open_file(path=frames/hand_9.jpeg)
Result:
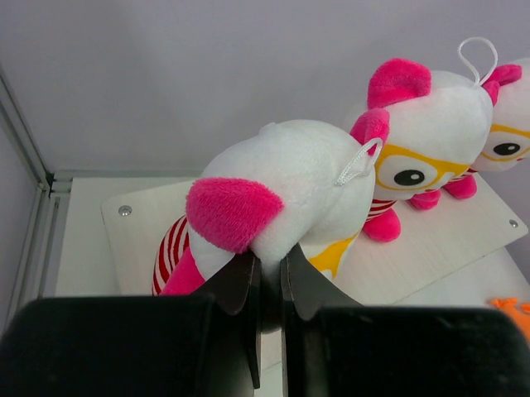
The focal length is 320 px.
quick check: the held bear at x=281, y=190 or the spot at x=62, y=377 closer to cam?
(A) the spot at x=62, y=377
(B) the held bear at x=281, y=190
A
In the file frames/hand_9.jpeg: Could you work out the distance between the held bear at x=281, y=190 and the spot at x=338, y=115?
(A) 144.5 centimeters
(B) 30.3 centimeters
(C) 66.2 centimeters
C
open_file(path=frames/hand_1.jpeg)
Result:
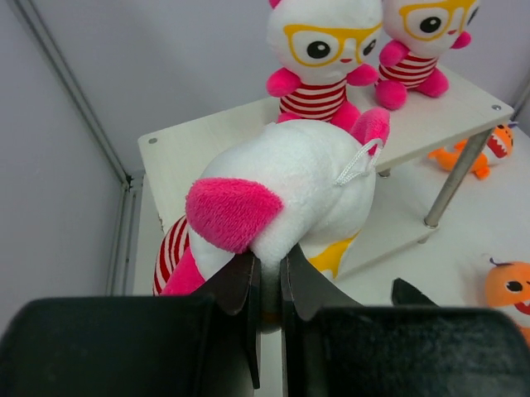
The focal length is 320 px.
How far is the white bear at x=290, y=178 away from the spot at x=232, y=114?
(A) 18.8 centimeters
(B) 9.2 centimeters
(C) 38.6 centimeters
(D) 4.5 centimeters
C
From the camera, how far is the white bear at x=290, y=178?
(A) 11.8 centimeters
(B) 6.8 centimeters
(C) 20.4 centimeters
A
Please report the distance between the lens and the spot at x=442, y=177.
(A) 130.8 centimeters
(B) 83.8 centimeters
B
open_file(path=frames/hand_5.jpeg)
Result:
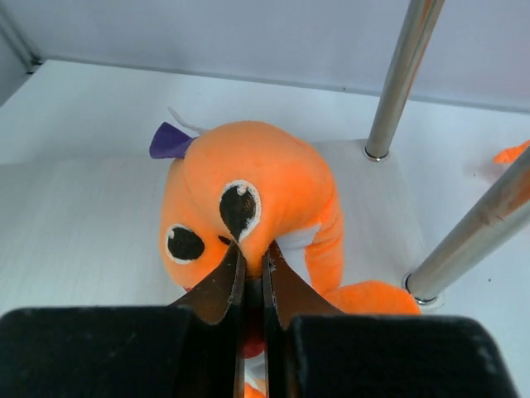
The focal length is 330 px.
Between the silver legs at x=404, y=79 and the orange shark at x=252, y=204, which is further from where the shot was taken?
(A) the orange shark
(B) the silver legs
B
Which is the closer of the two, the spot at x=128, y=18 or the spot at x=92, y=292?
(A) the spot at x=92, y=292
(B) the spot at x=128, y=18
A
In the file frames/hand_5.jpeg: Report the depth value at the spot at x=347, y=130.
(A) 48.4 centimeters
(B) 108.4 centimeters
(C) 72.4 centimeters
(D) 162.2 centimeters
A
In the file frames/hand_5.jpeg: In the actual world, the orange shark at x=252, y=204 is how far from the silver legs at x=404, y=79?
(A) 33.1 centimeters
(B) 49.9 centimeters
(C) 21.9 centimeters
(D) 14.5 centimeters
C
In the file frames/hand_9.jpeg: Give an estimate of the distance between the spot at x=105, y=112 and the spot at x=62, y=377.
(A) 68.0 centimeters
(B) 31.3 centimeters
A
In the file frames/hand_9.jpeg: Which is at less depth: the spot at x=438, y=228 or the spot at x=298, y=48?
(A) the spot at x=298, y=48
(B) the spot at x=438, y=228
B
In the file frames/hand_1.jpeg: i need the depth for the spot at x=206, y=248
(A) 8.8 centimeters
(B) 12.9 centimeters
B
